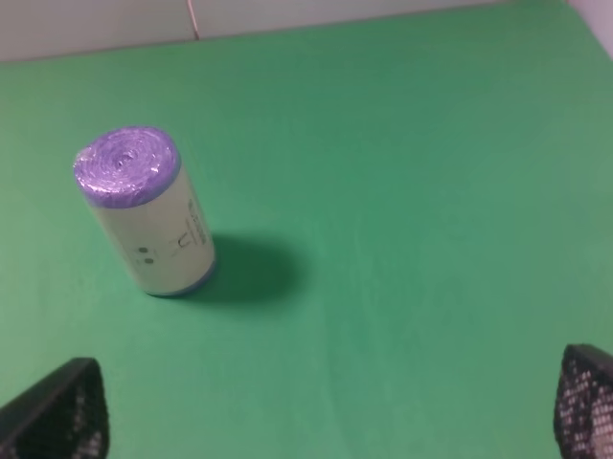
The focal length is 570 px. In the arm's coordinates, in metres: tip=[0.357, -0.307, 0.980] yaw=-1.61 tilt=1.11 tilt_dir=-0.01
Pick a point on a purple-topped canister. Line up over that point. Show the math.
Purple-topped canister: pixel (146, 210)
Spot straight below the gripper: below the image
Gap right in the image ≈ -0.112 m
Gap up in the image ≈ 0.190 m
Image right, in the arm's axes = (cos(yaw), sin(yaw)) = (cos(-1.61), sin(-1.61)) = (-0.039, -0.999)
Image up, in the arm's axes = (-sin(yaw), cos(yaw)) = (0.999, -0.039)
Move = gap right × image right + gap up × image up = -0.112 × (-0.039, -0.999) + 0.190 × (0.999, -0.039) = (0.194, 0.104) m
New position = tip + move = (0.357, -0.307) + (0.194, 0.104) = (0.551, -0.203) m
Distance to move = √(0.194² + 0.104²) = 0.220 m
Lined up before moving (within 0.02 m)? 0.220 ≥ 0.02, so no
